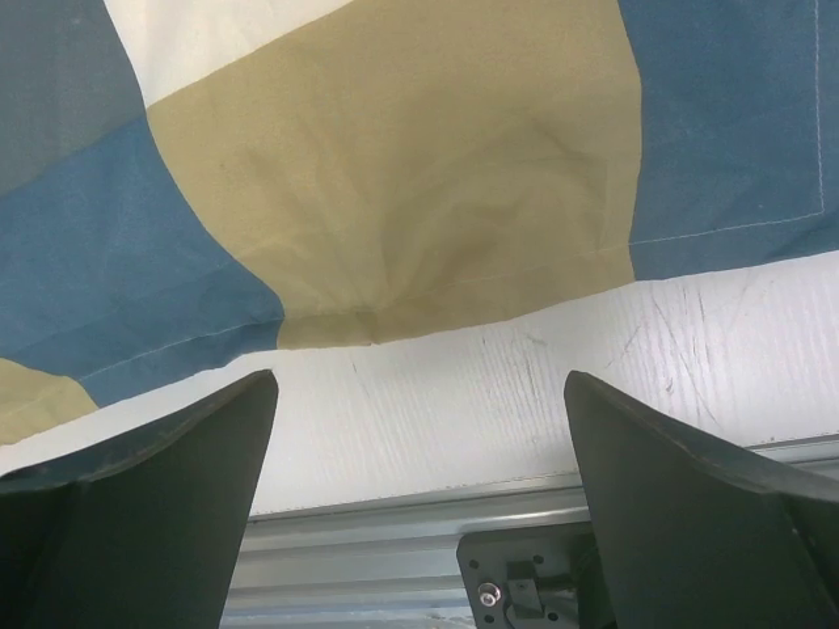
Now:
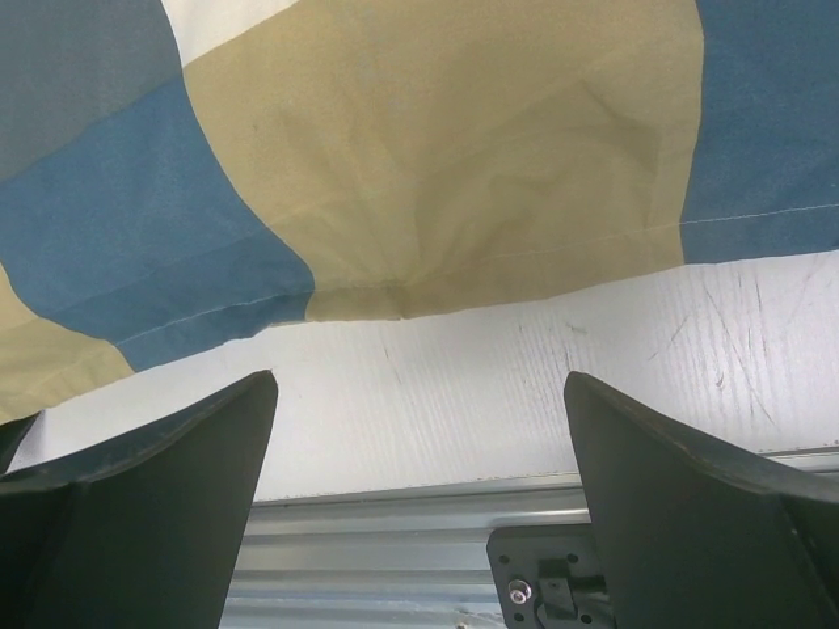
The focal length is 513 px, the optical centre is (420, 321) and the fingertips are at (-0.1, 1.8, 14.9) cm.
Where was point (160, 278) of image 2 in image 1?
[127, 313]
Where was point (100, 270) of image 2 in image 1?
[63, 304]
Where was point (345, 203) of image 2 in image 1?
[313, 235]
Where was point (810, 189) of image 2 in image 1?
[742, 210]
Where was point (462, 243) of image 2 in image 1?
[427, 269]
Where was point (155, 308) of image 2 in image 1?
[120, 342]
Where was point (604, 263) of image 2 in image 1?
[562, 283]
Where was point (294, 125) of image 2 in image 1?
[261, 163]
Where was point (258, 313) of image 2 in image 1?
[228, 343]
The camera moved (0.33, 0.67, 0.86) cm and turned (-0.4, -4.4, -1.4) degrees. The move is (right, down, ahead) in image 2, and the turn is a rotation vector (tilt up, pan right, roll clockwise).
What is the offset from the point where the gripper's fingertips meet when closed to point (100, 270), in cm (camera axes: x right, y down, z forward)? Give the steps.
Match in image 1: (63, 304)
Lens distortion: too large to triangulate
Depth by eye ≈ 27.7 cm
Right of the camera ≈ -17.5 cm
Down from the camera ≈ -2.8 cm
Offset = (right, down, depth) - fingertips = (-17.5, -2.8, 27.7) - (-0.1, 1.8, 14.9) = (-17.4, -4.6, 12.8) cm
Between the fingers? no
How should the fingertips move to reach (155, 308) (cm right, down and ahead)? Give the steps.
Match in image 1: (120, 342)
Lens distortion: too large to triangulate
Depth by eye ≈ 28.7 cm
Right of the camera ≈ -15.0 cm
Down from the camera ≈ -0.7 cm
Offset = (right, down, depth) - fingertips = (-15.0, -0.7, 28.7) - (-0.1, 1.8, 14.9) = (-14.9, -2.5, 13.8) cm
Between the fingers? no
